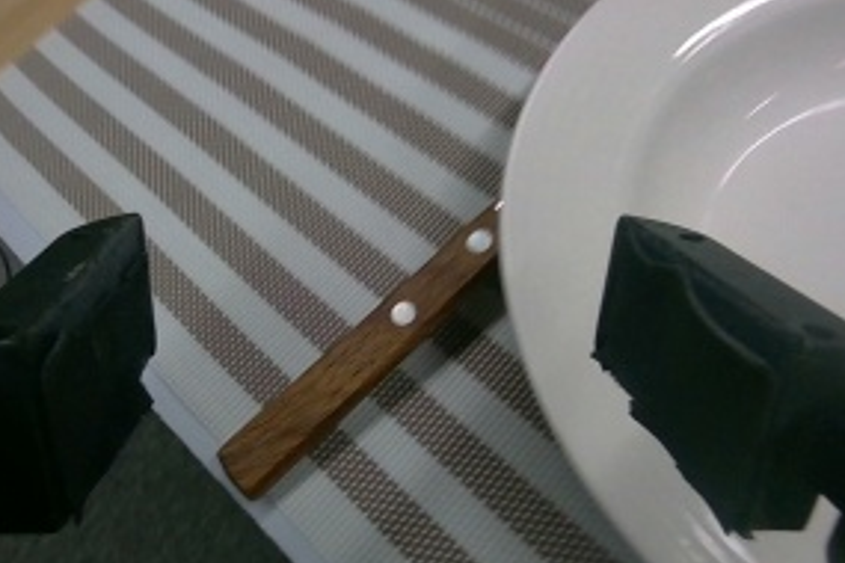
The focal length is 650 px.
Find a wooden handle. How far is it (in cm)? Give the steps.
Location: (297, 419)
Opposite edges: (350, 329), (389, 370)
Apparent size = sqrt((389 - 350)^2 + (370 - 329)^2) = 57 px
Real size: about 1.5 cm
Depth = focal length * real size / apparent size = 650 * 1.5 / 57 = 17.1 cm
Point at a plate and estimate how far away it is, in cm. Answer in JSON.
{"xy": [742, 111], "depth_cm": 17.5}
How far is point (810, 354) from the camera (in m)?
0.067
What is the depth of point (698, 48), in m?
0.166
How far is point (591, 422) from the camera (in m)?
0.125
